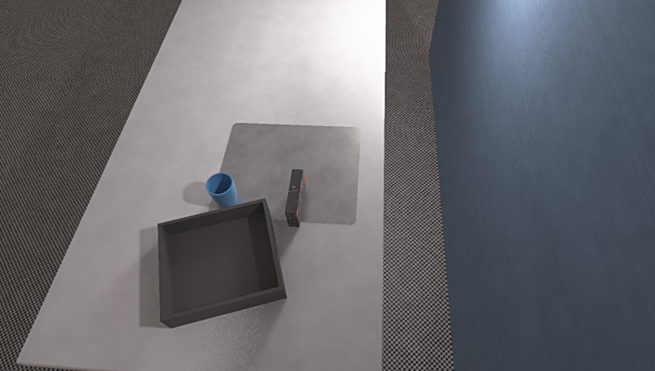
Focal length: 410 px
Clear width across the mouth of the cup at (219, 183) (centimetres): 5
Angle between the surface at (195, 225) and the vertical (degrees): 2
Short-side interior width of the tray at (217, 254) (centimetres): 19
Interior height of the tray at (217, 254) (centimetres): 4
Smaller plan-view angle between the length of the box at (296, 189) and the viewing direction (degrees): 9
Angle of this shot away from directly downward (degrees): 33
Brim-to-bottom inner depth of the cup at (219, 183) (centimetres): 6
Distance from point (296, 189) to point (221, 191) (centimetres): 19
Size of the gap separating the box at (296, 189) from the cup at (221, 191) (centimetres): 12
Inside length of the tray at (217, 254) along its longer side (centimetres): 21
